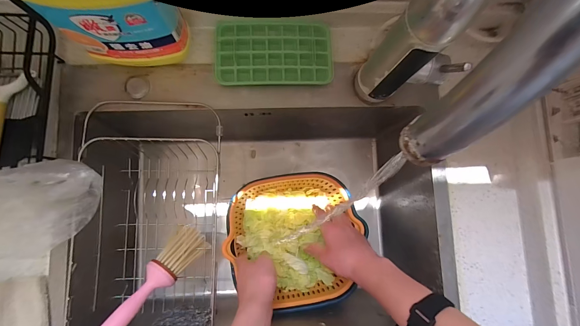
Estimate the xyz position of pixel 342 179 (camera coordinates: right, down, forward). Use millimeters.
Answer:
(118, 38, 627)

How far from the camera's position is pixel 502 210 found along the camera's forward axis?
44.7 cm

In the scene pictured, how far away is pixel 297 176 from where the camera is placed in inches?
21.50

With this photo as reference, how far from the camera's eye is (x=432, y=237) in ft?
1.458

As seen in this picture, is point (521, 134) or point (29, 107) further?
point (521, 134)

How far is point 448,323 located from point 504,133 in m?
0.322

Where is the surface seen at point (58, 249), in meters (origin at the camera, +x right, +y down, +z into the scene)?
(-0.329, 0.122, 0.385)

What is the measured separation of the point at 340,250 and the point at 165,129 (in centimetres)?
46.7

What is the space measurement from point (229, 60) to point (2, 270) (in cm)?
43.9

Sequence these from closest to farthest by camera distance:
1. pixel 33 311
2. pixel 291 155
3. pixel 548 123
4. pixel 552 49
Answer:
pixel 552 49 < pixel 33 311 < pixel 548 123 < pixel 291 155

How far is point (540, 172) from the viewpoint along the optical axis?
417 millimetres

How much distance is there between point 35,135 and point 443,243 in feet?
2.019

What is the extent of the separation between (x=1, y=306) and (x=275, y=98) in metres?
0.475

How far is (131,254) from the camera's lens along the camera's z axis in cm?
48.0

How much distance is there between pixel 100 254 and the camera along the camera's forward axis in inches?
16.84

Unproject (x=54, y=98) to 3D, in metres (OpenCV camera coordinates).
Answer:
(-0.343, -0.093, 0.397)

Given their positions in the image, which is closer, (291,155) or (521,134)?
(521,134)

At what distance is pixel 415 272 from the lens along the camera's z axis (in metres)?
0.490

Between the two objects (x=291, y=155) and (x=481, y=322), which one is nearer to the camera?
(x=481, y=322)

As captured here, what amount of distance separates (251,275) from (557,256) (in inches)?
17.28

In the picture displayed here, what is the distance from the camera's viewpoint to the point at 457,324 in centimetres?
30.1

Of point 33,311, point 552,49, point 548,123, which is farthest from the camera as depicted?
point 548,123

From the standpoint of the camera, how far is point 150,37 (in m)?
0.341
